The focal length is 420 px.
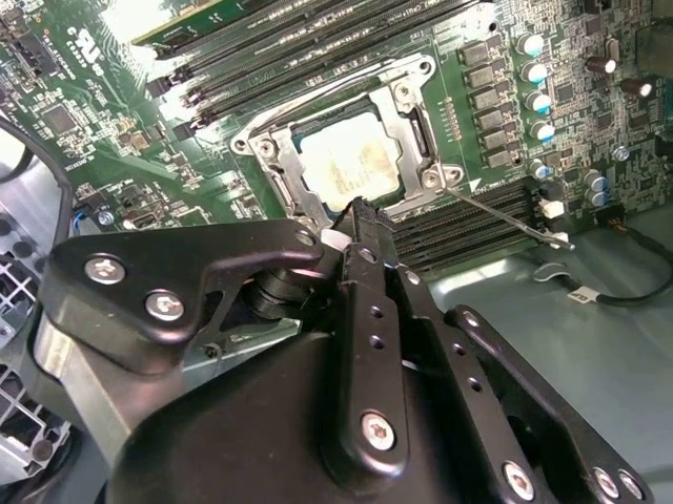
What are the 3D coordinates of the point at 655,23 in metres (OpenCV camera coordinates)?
(0.134, -0.095, 0.173)

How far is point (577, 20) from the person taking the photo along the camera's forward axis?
0.18 metres

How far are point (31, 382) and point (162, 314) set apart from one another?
32mm

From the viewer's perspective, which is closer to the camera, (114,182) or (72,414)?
(72,414)

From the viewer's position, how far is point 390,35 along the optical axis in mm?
178

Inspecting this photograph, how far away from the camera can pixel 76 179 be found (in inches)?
8.42

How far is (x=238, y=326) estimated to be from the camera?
0.334ft

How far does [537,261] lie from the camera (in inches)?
9.22

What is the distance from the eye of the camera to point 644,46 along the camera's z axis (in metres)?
0.18

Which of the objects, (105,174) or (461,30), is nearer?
(461,30)

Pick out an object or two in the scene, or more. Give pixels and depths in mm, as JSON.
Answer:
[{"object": "thin metal lever", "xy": [501, 215], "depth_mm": 225}, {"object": "cpu cover", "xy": [421, 130], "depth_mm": 199}]

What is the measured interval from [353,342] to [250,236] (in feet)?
0.12

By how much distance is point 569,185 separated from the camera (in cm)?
21.9

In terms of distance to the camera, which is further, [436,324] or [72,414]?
[436,324]

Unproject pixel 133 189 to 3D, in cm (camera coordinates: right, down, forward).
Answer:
(-10.5, -3.2, 21.7)

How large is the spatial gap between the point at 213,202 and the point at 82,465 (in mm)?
177

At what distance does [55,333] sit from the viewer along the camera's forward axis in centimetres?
6.8

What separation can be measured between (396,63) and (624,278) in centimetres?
15.1
